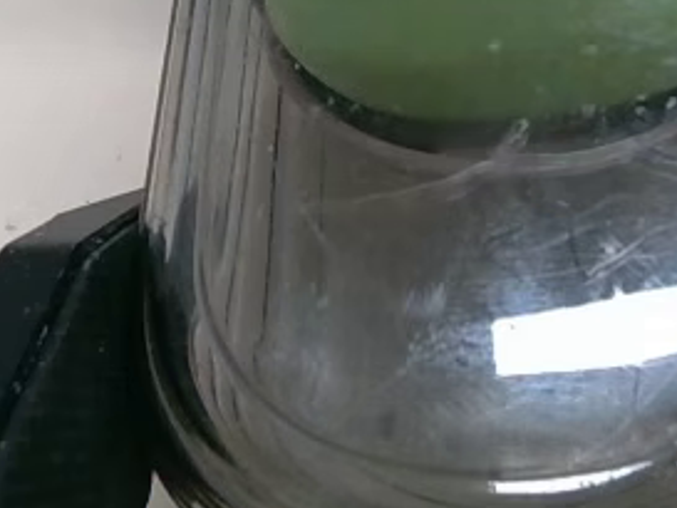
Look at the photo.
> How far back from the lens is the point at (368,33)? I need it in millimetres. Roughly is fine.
84
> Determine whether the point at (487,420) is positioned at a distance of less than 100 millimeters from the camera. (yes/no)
yes
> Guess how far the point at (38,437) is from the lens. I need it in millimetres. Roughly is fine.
67
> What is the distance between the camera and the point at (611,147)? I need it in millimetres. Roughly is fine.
79
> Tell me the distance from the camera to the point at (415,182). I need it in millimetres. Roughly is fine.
82
